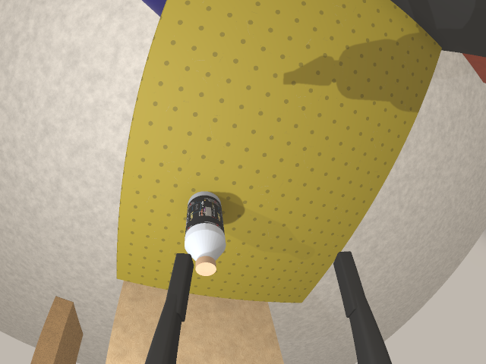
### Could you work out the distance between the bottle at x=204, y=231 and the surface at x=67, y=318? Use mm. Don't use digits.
two thousand five hundred sixteen millimetres

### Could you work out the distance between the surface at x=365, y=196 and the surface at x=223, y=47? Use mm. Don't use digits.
four hundred fifty millimetres

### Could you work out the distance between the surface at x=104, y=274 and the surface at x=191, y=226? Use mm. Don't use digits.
one thousand nine hundred millimetres

